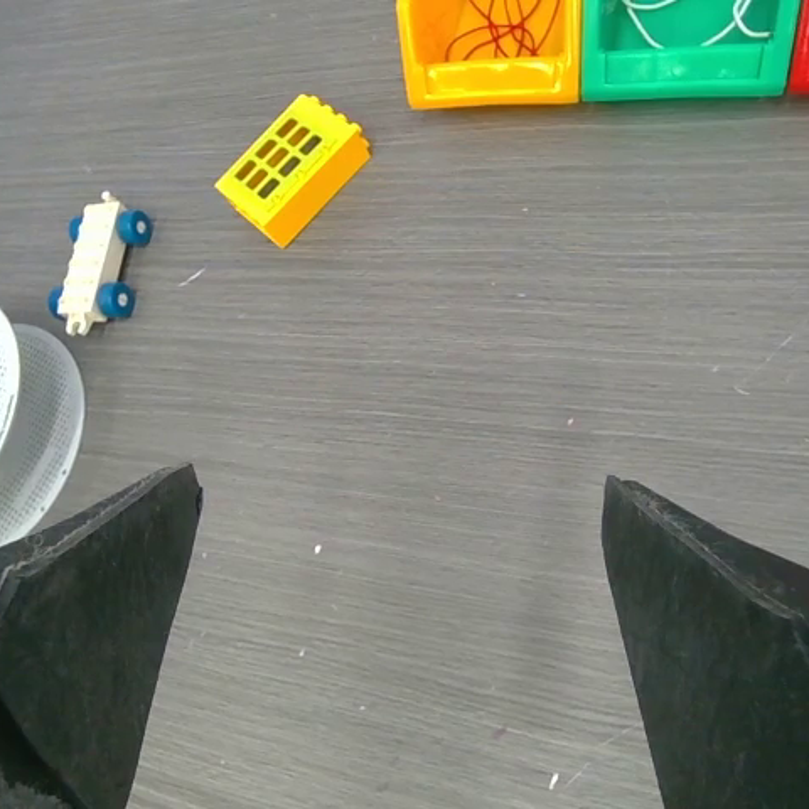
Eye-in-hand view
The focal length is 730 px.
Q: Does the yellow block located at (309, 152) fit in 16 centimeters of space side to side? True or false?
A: True.
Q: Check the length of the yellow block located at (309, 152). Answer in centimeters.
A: 10.0 centimeters.
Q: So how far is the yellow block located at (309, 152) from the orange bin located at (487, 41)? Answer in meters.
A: 0.159 meters.
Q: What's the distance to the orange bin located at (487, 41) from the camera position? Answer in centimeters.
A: 54.0 centimeters.
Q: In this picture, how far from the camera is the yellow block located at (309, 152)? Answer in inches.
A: 20.7 inches.
